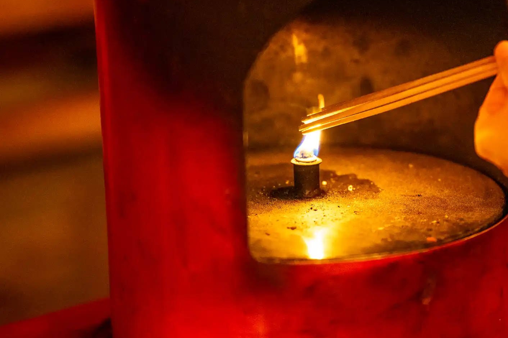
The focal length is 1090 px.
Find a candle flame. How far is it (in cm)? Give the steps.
Position in the image: (310, 141)
Edge pixels: (304, 161), (323, 95)
Size in pixels = √((323 − 304)² + (161 − 95)²) = 69 px
True size ≈ 5.0 cm
Depth = focal length × true size ÷ size in pixels = 1090 × 5.0 ÷ 69 = 79.0 cm
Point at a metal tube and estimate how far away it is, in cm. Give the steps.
Position in the image: (307, 177)
Edge pixels: (305, 162), (308, 197)
Size in pixels = √((308 − 305)² + (197 − 162)²) = 35 px
True size ≈ 2.5 cm
Depth = focal length × true size ÷ size in pixels = 1090 × 2.5 ÷ 35 = 77.9 cm
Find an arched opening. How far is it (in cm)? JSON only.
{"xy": [364, 64], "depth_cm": 89.1}
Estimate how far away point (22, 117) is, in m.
1.236
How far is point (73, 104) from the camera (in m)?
1.280
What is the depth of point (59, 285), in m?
1.184
